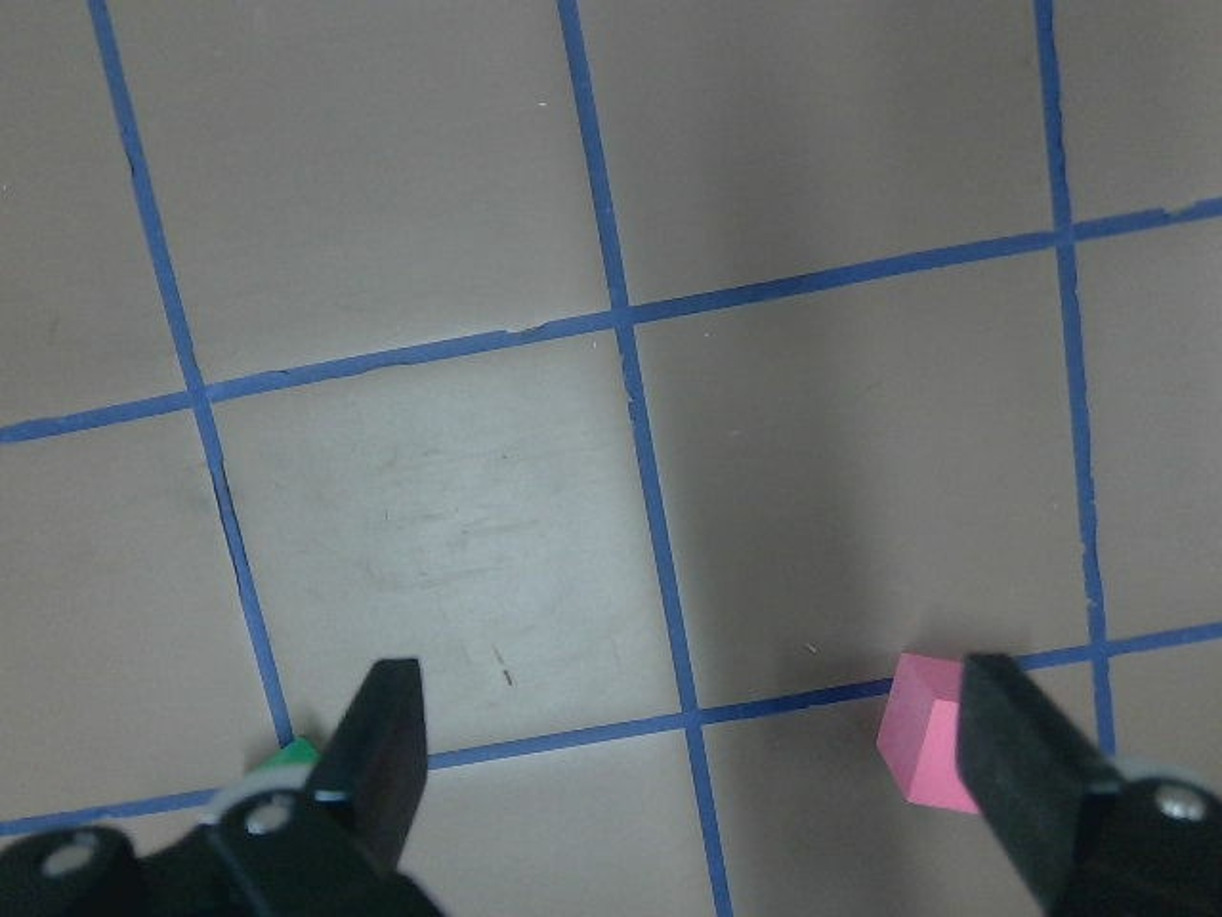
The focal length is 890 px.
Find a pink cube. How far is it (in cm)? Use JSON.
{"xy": [919, 734], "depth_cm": 46.2}
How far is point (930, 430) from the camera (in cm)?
48.9
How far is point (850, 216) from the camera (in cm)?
46.8
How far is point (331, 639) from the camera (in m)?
0.51
